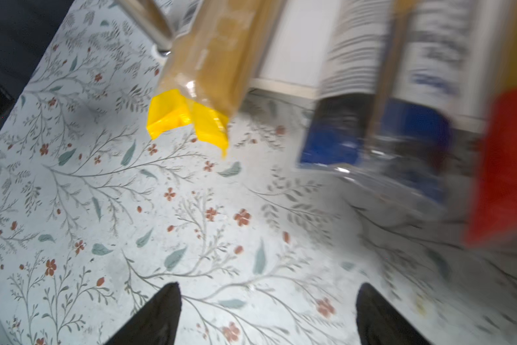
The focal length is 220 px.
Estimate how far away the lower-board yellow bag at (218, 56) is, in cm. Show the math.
Actual size ~ 6.3 cm
Edges: (175, 39), (254, 70)
Size in pixels = sqrt((254 - 175)**2 + (70 - 39)**2) = 85 px
Depth = focal length * actual size / size in pixels = 220 * 6.3 / 85 = 16.3 cm
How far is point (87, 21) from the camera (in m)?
0.377
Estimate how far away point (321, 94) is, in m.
0.145
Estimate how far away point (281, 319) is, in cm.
19.3
